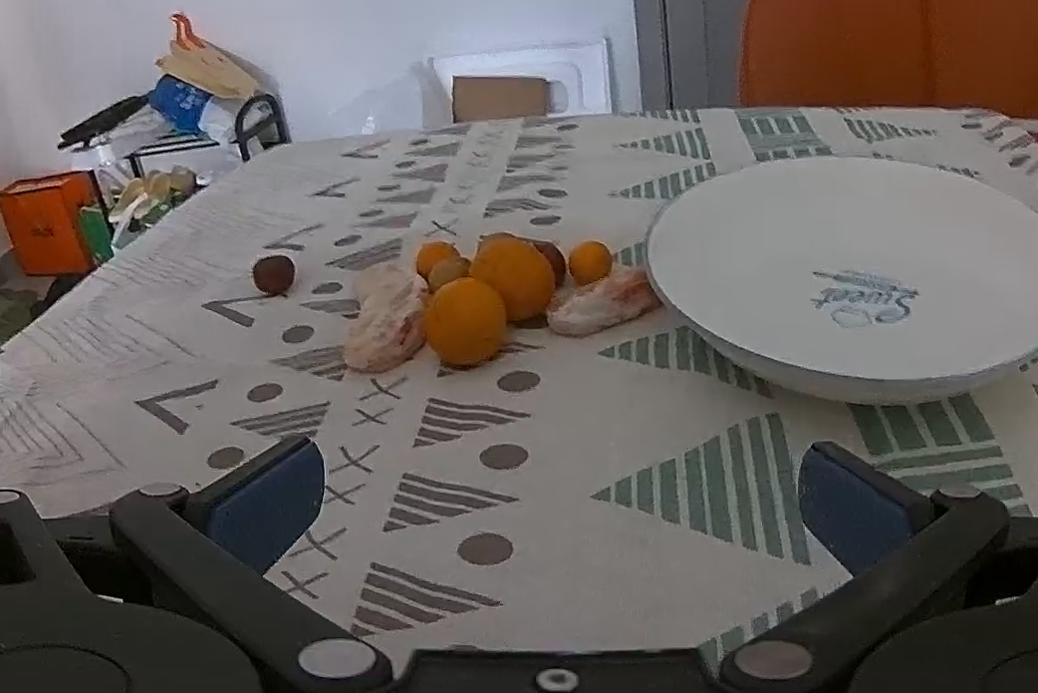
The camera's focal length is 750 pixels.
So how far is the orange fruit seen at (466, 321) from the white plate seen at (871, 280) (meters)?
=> 0.197m
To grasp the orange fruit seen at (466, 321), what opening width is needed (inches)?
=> 1.5in
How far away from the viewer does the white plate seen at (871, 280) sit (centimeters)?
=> 34.8cm
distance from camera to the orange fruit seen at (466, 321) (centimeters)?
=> 32.5cm
